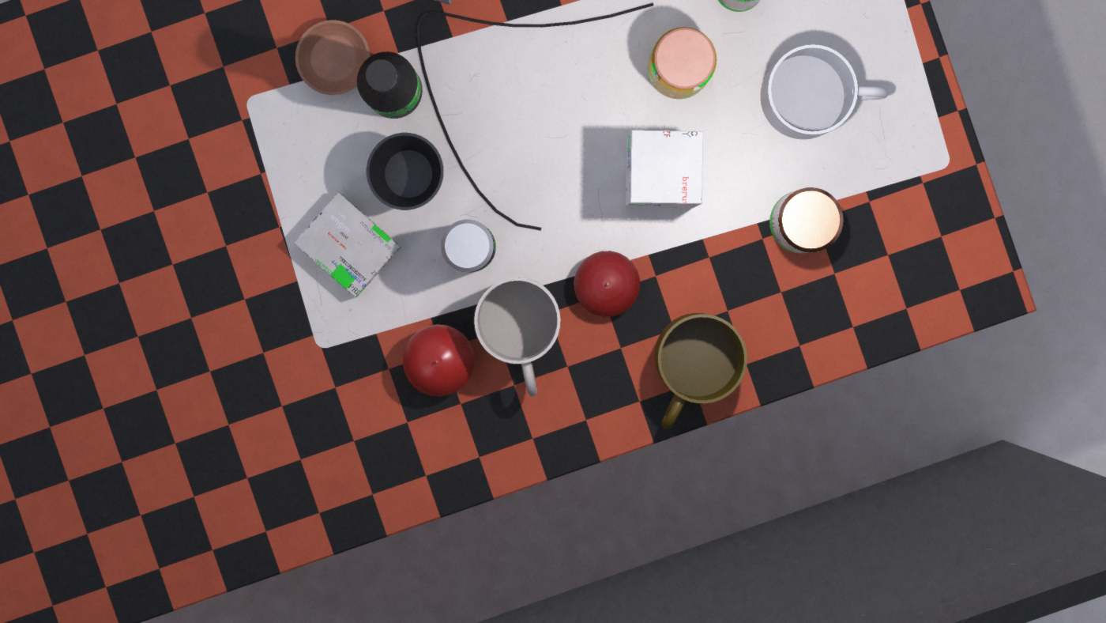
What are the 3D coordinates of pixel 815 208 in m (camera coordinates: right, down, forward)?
(0.266, -0.104, 2.898)

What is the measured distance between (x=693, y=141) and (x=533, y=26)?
10.95 inches

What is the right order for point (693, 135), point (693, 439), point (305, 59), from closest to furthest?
point (693, 135) < point (305, 59) < point (693, 439)

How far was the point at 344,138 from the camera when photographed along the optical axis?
3019 millimetres

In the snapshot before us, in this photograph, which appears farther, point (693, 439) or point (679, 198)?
point (693, 439)

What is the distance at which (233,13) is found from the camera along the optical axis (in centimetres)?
301.8

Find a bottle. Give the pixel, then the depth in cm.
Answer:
[389, 84], 278.8 cm

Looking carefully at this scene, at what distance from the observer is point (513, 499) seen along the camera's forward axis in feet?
12.168

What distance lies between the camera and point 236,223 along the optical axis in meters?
3.020

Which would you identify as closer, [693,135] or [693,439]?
[693,135]

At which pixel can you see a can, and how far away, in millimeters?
[806,220], 2899 millimeters

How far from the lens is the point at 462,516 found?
3.709m

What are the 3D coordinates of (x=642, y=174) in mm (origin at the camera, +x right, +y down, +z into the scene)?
(89, -135, 2829)

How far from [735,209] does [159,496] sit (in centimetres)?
67.8

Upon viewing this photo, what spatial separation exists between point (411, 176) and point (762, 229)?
14.75 inches

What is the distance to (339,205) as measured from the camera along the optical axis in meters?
2.991

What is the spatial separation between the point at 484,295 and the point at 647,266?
0.205 metres

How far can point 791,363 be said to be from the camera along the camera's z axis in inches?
119.01

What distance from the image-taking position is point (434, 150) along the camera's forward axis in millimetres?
2942
